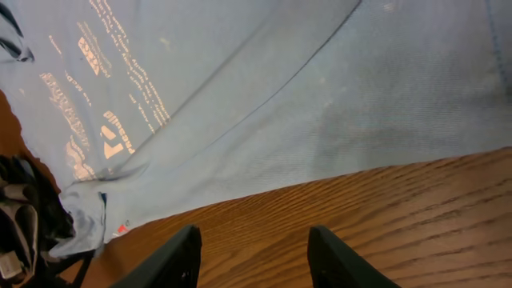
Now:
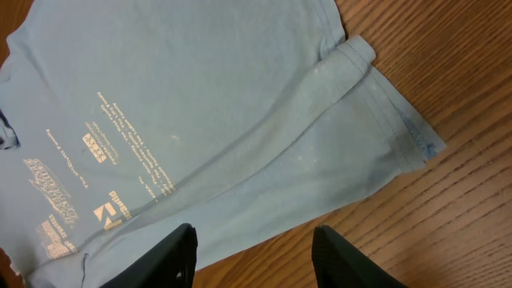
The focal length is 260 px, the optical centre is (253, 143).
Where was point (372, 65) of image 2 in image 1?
out of view
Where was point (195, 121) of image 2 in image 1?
[219, 26]
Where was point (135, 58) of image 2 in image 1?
out of view
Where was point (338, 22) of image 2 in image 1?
out of view
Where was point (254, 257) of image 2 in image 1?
[284, 230]
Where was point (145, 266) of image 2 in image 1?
on the gripper
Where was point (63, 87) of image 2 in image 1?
out of view
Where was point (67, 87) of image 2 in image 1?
out of view
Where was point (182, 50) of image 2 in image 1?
out of view
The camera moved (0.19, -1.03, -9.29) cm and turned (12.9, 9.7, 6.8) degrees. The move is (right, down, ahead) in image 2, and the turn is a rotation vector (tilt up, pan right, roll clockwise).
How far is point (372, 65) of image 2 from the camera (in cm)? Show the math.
Same point in image 1: out of view, so can't triangulate
Estimated depth ≈ 19.8 cm
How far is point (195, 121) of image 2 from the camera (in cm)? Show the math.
Same point in image 1: (219, 26)
Lens distortion: small
Corrected for the turn = (219, 26) rotated by (-12.9, -9.7, -6.8) degrees = (167, 95)
Disparity in x = 167 - 195 = -28 px
Pixels from centre = 167 - 253 = -86 px
Depth = (focal length × move right - pixels from centre × move ahead) / disparity = (260 × 0.19 - (-86) × (-9.29)) / (-28) = (49.4 - 798.94) / (-28) = -749.54 / (-28) = 26.8 cm
